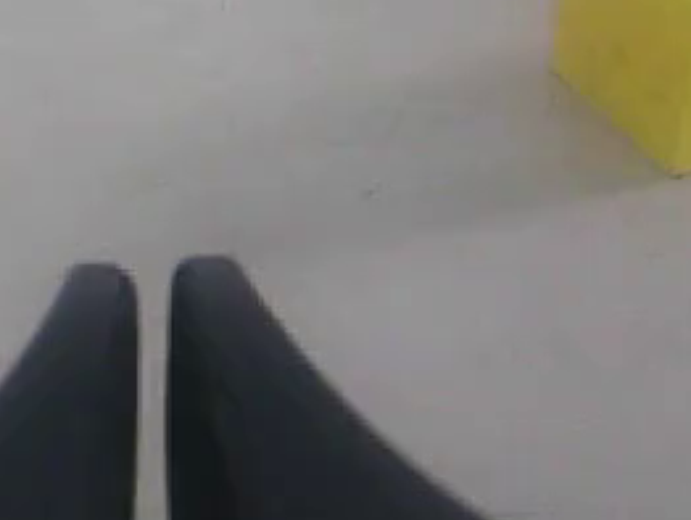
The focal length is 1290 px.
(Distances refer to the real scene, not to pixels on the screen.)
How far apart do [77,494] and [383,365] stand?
10.61 inches

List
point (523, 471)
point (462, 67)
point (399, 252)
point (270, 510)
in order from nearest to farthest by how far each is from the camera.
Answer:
point (270, 510), point (523, 471), point (399, 252), point (462, 67)

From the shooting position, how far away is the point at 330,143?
16.00 inches

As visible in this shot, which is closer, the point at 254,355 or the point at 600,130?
the point at 254,355

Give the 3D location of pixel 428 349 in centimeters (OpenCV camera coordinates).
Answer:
(2.1, 2.2, 34.9)

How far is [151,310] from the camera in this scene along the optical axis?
0.356 ft

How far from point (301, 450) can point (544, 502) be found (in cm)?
24.1

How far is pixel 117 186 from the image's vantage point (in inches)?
15.47

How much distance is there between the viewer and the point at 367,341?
35.1cm

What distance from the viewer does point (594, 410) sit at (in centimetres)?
33.6

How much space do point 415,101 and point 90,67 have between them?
0.365 feet

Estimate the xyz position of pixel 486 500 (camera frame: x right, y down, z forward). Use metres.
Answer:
(0.031, 0.054, 0.319)

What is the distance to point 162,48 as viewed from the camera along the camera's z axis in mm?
442

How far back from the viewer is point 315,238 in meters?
0.377

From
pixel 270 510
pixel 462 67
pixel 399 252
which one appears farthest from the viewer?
pixel 462 67

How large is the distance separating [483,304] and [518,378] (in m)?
0.025

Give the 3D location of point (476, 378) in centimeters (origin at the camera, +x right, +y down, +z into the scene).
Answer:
(3.2, 2.9, 34.3)

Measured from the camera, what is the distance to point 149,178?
15.58 inches

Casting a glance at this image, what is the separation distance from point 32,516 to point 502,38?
386 millimetres

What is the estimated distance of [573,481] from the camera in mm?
322

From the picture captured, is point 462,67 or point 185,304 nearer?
point 185,304

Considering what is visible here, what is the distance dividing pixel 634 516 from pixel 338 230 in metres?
0.110

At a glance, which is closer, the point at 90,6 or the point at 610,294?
the point at 610,294
